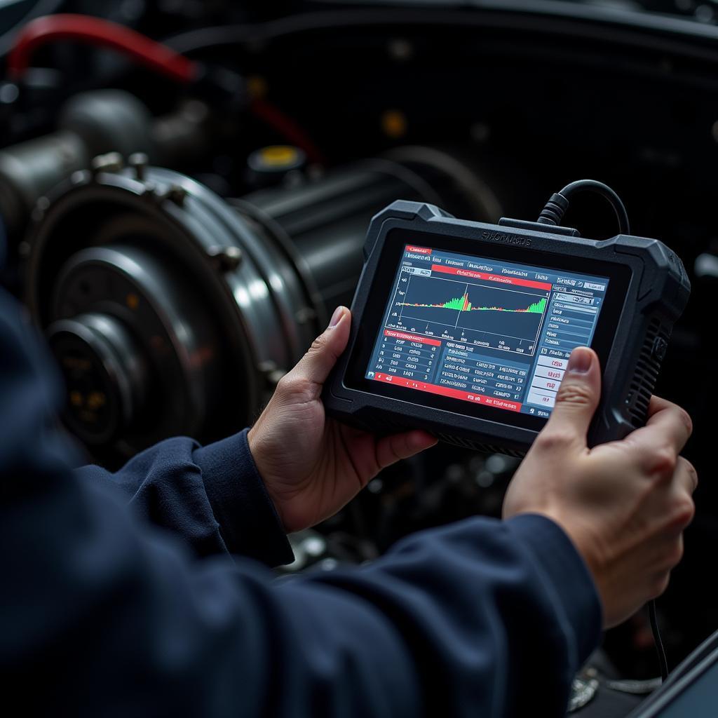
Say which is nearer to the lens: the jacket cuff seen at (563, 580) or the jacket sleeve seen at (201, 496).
The nearer one is the jacket cuff.
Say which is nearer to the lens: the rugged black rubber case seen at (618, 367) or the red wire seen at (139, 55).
The nearer one is the rugged black rubber case.
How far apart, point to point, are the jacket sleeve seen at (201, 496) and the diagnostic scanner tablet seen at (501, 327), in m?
approx 0.234 m
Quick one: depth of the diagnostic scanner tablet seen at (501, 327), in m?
Roughly 0.930 m from the viewpoint.
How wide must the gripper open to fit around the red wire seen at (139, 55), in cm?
Something like 2.8 cm.
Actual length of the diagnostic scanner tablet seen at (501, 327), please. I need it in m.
Best guess, 0.224 m.
